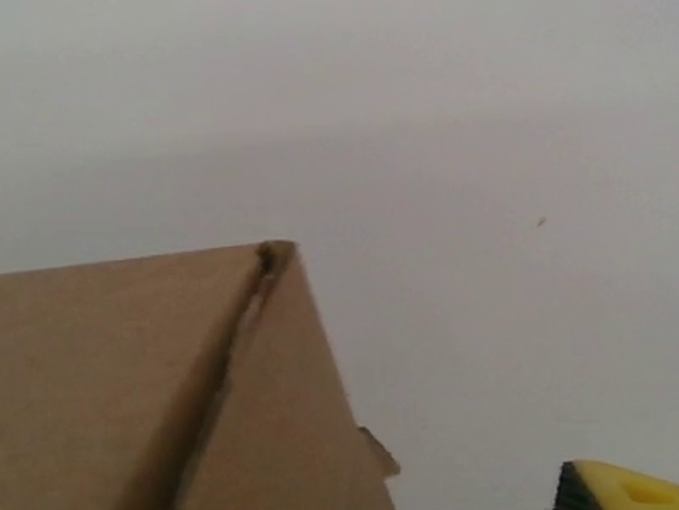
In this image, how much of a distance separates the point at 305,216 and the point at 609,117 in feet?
0.499

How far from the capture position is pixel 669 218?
281mm

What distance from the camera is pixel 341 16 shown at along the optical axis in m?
0.366

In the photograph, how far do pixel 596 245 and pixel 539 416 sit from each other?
0.079m

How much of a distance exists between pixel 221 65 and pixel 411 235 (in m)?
0.148

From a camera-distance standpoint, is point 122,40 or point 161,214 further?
point 122,40

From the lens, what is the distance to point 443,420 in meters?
0.257

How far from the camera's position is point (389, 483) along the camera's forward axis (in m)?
0.248

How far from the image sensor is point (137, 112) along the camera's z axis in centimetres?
35.5

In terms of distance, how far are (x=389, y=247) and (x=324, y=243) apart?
2.9 cm

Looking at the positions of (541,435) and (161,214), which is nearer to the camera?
(541,435)

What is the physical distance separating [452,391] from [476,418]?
14 mm

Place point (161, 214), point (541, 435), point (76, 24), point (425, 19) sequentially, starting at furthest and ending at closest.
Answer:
point (76, 24) > point (425, 19) > point (161, 214) > point (541, 435)

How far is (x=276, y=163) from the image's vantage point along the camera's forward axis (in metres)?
0.326

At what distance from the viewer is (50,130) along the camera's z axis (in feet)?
1.174

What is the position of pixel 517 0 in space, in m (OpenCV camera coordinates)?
(0.096, -0.137, 0.353)

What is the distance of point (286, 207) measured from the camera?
0.313 meters

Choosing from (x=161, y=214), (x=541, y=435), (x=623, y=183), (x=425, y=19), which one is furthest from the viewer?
(x=425, y=19)

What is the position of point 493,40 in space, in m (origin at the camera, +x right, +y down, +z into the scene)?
(0.081, -0.112, 0.343)

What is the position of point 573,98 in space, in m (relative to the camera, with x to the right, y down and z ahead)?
(0.115, -0.076, 0.318)

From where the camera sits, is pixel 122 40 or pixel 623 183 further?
pixel 122 40

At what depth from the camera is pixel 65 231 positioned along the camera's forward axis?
0.326m

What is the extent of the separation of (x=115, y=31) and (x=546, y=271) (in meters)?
0.276
